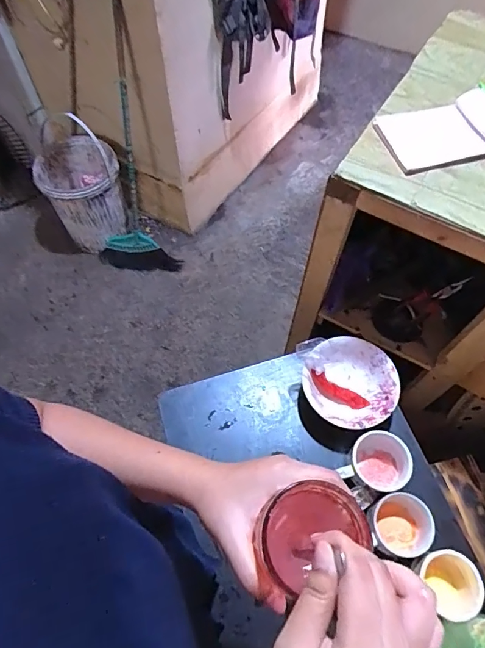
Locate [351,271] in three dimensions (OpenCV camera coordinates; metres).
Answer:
(0.216, -0.104, 0.837)

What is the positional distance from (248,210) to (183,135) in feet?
1.556

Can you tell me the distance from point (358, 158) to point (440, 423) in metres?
0.633

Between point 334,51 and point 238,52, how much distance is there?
1.114 metres

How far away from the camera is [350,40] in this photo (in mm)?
2204

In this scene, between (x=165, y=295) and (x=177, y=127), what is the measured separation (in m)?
0.589

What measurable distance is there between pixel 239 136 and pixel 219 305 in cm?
68.9

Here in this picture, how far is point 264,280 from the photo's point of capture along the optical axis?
1626 mm

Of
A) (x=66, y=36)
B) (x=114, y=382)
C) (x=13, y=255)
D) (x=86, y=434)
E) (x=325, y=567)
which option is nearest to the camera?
(x=325, y=567)

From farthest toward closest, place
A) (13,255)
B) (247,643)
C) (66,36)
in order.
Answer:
(13,255)
(66,36)
(247,643)

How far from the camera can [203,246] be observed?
168.2cm

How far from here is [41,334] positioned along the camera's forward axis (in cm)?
154.2

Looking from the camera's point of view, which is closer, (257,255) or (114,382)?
(114,382)

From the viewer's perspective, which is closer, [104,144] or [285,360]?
[285,360]

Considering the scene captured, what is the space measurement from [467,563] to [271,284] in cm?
117.3

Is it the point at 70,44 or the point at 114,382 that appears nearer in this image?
the point at 70,44

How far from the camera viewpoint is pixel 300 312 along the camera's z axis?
31.94 inches

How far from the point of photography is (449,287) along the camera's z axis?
746 mm

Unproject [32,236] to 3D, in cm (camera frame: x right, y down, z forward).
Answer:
(-84.6, -35.2, 169.6)

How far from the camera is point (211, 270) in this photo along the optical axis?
166.0 cm

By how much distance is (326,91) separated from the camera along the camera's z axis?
6.938 feet

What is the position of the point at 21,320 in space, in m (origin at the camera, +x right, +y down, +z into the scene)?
(-0.823, -0.012, 1.569)

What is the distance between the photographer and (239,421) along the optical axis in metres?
0.711
